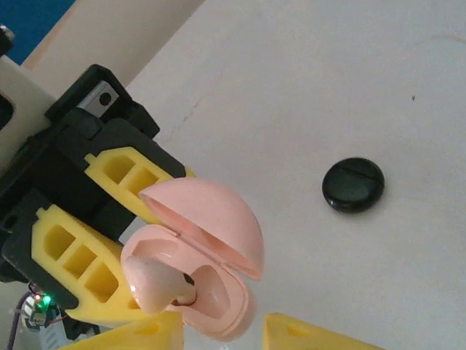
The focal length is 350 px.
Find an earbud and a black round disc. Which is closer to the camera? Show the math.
Earbud: pixel (154, 285), depth ≈ 9.1 cm
Black round disc: pixel (352, 186), depth ≈ 28.1 cm
Comparison: 9.1 < 28.1
Answer: earbud
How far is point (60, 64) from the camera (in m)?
0.601
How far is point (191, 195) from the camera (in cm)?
10.0
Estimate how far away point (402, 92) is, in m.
0.314
